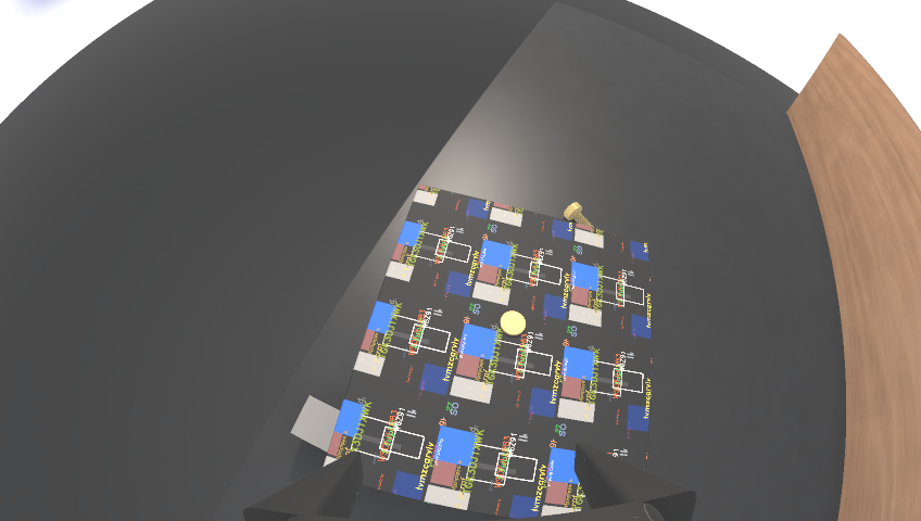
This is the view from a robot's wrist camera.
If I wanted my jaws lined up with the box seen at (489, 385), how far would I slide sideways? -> 16 millimetres to the right
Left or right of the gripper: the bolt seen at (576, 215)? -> right
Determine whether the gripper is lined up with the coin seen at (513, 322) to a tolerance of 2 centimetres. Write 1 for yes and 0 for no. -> 0
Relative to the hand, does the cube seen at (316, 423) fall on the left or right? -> left
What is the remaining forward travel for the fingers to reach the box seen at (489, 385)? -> 120 millimetres
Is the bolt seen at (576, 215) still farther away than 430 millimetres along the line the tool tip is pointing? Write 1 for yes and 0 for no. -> 0
